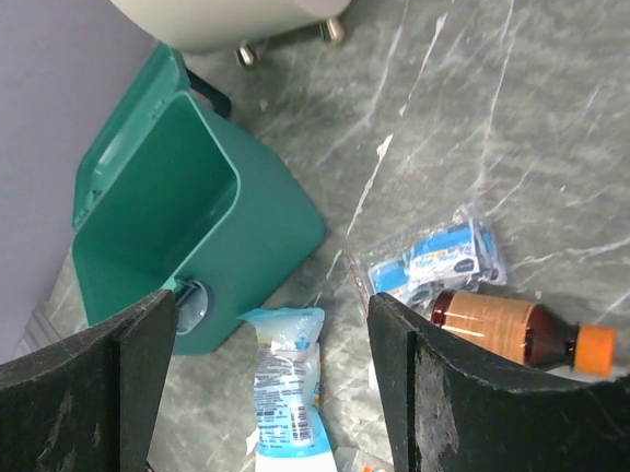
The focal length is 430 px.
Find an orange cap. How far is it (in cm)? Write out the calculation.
Location: (594, 340)
Opposite edges: (591, 373), (597, 325)
Size in the image = sqrt((597 - 591)**2 + (373 - 325)**2) = 48 px
Actual size ~ 2.7 cm
Depth = focal length * actual size / size in the image = 430 * 2.7 / 48 = 24.2 cm
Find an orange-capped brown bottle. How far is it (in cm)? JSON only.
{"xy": [522, 331], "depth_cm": 25.2}
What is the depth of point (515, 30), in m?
0.34
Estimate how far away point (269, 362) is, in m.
0.38
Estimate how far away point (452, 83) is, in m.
0.36
